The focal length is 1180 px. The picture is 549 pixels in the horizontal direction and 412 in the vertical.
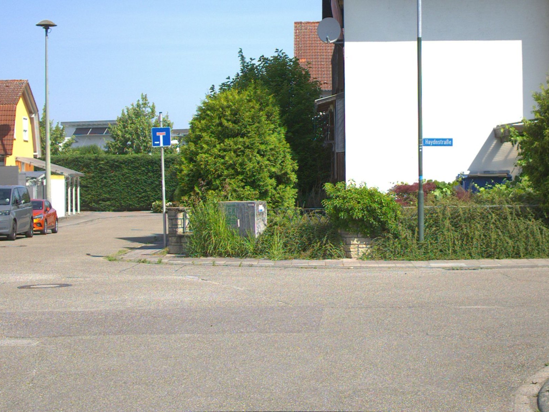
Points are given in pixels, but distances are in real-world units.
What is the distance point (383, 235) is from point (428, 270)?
2.21 metres

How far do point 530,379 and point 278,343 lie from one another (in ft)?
8.40

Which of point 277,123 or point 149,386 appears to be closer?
point 149,386

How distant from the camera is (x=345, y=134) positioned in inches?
1153

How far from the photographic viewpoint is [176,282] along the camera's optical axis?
1766 centimetres

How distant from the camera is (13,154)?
6893 cm

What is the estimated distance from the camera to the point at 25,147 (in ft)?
236

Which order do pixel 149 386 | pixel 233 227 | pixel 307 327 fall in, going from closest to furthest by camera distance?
1. pixel 149 386
2. pixel 307 327
3. pixel 233 227

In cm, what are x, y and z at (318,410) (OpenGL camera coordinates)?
(30, -136, -790)

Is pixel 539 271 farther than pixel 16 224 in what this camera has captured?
No

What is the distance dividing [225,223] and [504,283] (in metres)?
8.21

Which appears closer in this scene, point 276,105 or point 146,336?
point 146,336

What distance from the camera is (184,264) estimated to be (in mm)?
22437

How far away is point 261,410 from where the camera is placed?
309 inches

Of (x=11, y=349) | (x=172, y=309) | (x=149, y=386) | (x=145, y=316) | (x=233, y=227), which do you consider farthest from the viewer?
(x=233, y=227)

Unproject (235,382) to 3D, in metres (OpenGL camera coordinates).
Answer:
(-0.29, -1.33, -8.90)

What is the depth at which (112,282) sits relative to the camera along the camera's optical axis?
17701 mm

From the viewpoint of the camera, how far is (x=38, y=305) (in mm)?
14576

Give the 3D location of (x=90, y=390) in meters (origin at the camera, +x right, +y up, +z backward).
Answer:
(-1.35, -1.35, -8.64)

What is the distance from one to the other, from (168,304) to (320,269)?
6.68m

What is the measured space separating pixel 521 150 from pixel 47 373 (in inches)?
828

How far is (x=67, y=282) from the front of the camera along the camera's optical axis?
1797 centimetres

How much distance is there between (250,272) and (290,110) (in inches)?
617
